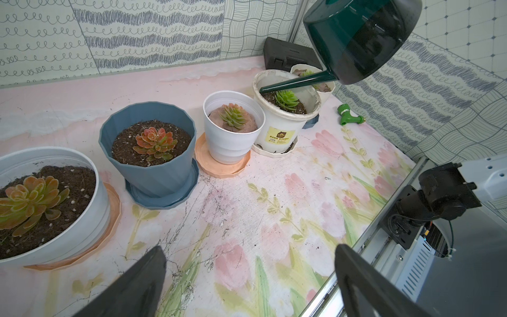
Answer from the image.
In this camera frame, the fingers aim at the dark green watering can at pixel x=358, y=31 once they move up.
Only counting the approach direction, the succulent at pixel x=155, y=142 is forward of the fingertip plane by 209 millimeters.
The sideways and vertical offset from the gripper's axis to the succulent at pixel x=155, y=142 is 156 millimeters left and 28 millimeters down.
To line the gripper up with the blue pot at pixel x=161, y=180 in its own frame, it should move 139 millimeters left and 71 millimeters down.
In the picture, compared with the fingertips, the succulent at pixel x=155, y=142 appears higher.
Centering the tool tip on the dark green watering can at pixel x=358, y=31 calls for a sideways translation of 174 millimeters right.
